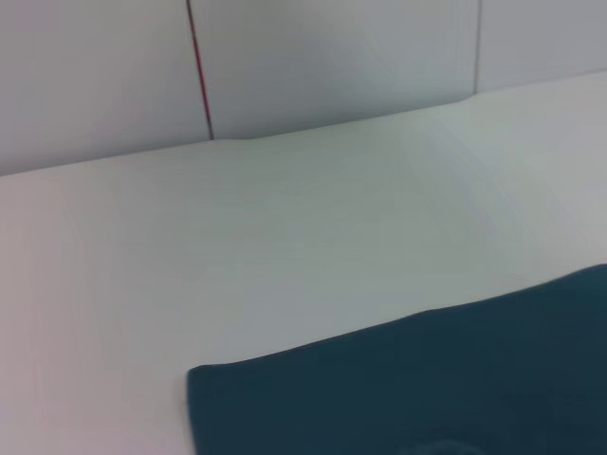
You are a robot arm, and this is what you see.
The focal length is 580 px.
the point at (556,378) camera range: 36.0cm.
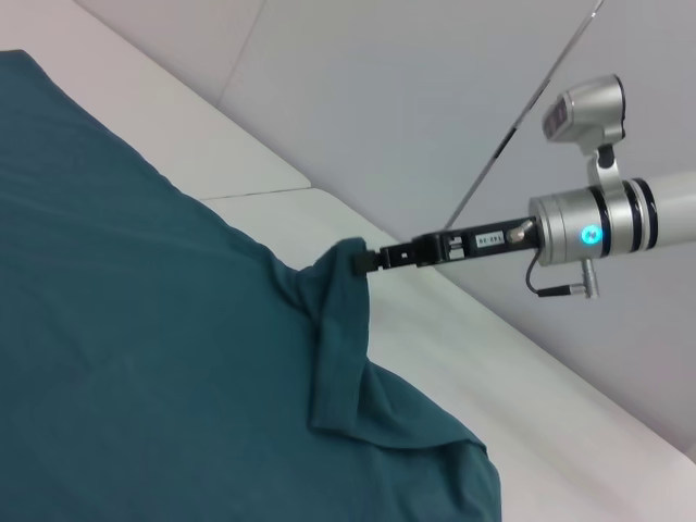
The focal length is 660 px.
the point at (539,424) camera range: 64.0cm.
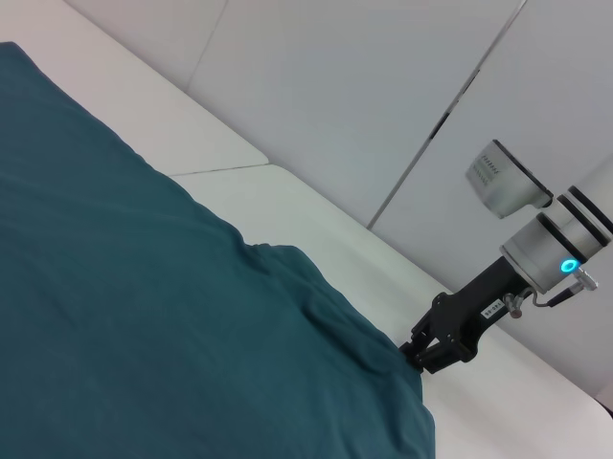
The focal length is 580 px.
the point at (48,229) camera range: 46.1cm.
